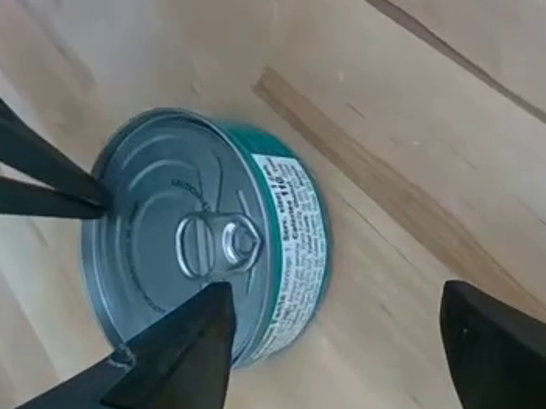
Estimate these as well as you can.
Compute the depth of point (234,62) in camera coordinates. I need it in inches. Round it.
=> 7 in.
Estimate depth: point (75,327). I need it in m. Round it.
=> 0.25 m.
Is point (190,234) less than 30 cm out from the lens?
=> Yes.
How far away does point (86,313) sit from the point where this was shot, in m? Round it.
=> 0.24 m.
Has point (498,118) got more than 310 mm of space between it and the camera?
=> No.
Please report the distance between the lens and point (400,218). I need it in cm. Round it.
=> 14 cm.
